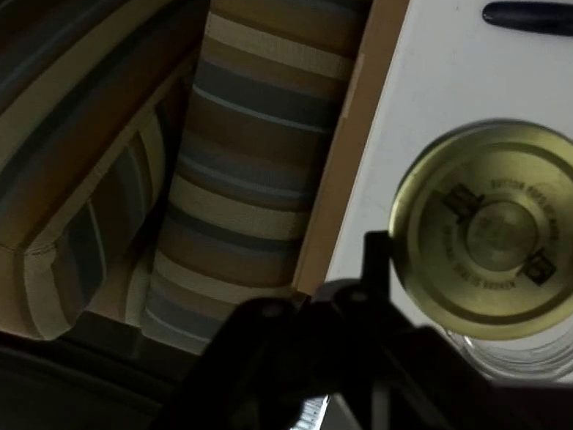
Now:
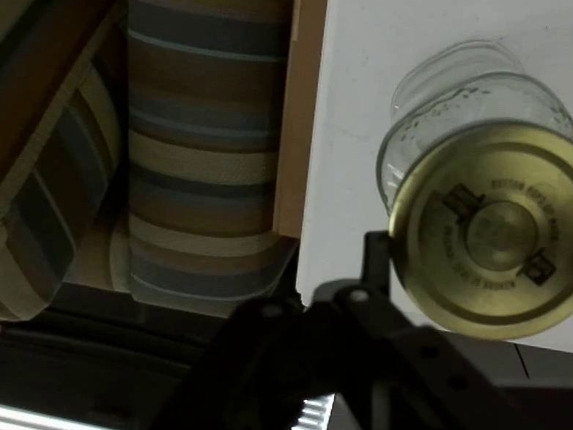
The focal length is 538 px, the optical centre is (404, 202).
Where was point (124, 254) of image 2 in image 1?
[142, 289]
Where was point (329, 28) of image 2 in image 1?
[379, 113]
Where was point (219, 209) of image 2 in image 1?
[244, 259]
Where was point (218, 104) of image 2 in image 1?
[263, 163]
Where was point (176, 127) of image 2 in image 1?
[220, 177]
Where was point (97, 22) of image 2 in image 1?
[164, 75]
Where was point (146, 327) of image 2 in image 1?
[137, 364]
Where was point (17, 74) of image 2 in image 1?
[88, 112]
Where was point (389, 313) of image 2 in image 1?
on the gripper
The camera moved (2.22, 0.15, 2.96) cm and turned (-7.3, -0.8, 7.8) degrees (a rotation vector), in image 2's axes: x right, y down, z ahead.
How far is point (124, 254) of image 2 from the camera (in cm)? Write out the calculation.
Match in image 1: (142, 289)
Lens distortion: small
Corrected for the turn = (142, 289) rotated by (7.3, 0.8, -7.8) degrees = (165, 253)
Disparity in x = 165 - 124 = 41 px
Pixels from centre = 165 - 404 = -239 px
Depth = (focal length * move right - pixels from centre * move ahead) / disparity = (538 * 2.22 - (-239) * 2.96) / 41 = (1194.36 - (-707.44)) / 41 = 1901.8 / 41 = 46.4 cm
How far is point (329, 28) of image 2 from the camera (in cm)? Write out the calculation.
Match in image 1: (379, 113)
Lens distortion: small
Corrected for the turn = (379, 113) rotated by (7.3, 0.8, -7.8) degrees = (369, 45)
Disparity in x = 369 - 329 = 40 px
Pixels from centre = 369 - 404 = -35 px
Depth = (focal length * move right - pixels from centre * move ahead) / disparity = (538 * 2.22 - (-35) * 2.96) / 40 = (1194.36 - (-103.6)) / 40 = 1297.96 / 40 = 32.4 cm
